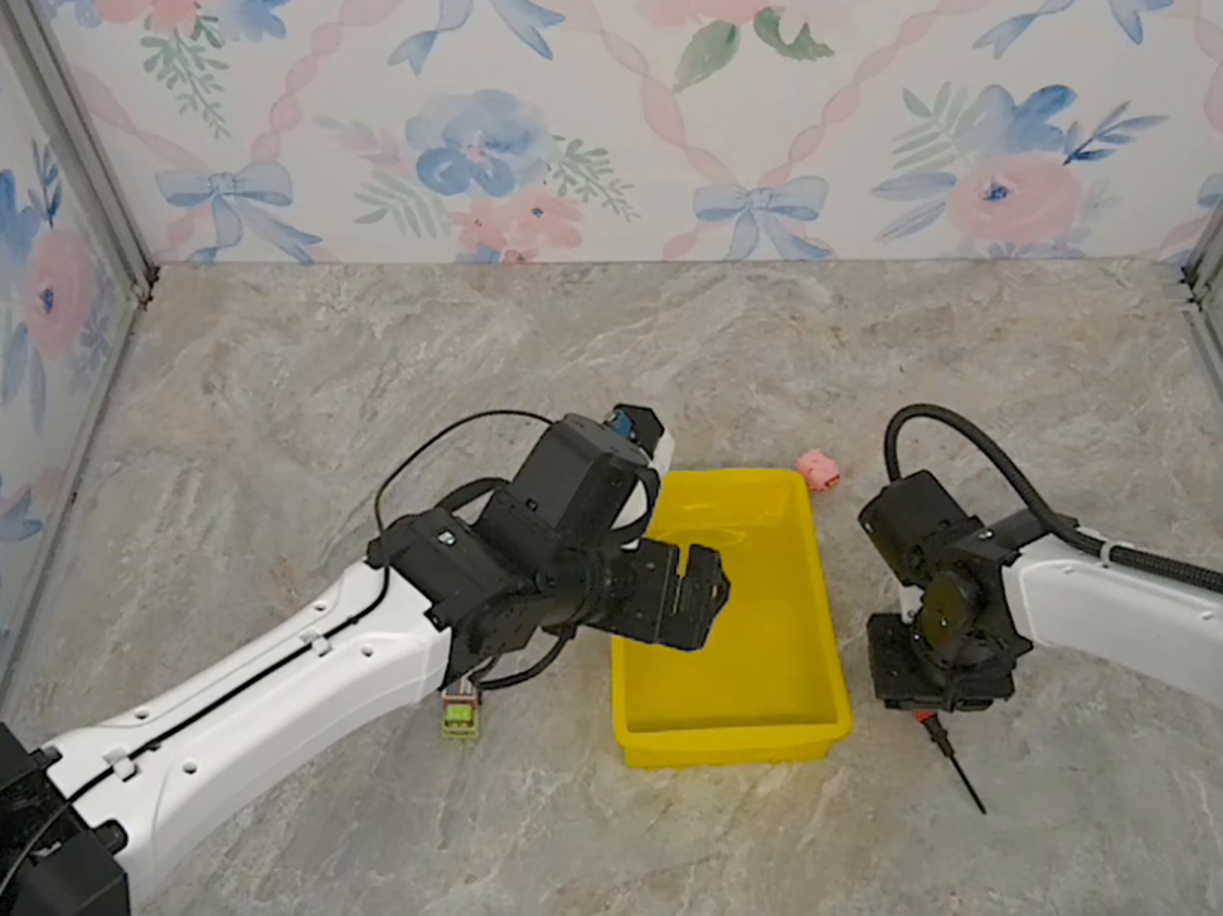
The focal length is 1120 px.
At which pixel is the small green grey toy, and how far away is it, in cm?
(462, 701), 88.9 cm
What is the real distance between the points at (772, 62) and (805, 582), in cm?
49.1
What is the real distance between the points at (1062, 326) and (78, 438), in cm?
103.2
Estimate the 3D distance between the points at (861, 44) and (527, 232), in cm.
40.2
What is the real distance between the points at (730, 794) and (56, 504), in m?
0.709
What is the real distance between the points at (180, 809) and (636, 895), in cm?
47.8
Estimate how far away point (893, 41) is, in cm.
104.6
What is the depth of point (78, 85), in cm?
107.9
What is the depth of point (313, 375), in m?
1.141
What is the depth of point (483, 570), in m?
0.592
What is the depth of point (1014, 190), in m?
1.183
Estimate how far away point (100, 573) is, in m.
0.999
